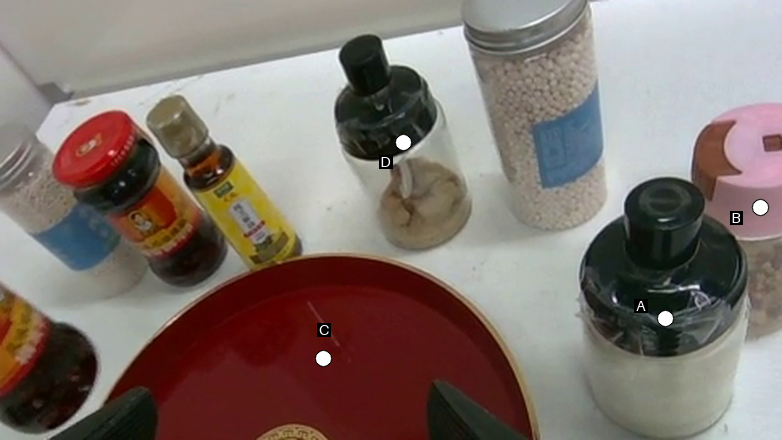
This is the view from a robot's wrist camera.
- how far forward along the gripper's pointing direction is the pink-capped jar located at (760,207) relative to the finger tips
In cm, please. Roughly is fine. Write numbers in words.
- eleven centimetres
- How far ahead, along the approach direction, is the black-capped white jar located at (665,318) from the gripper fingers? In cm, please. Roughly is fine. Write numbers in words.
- seven centimetres
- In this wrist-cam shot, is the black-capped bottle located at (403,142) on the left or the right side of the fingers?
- right
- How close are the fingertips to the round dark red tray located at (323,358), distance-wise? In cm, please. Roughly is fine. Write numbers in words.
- twenty-seven centimetres
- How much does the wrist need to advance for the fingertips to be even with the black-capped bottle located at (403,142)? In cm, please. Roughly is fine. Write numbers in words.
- twenty-three centimetres
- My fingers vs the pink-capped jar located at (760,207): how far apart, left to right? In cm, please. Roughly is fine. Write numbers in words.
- right by nineteen centimetres
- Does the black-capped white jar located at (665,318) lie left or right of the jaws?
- right
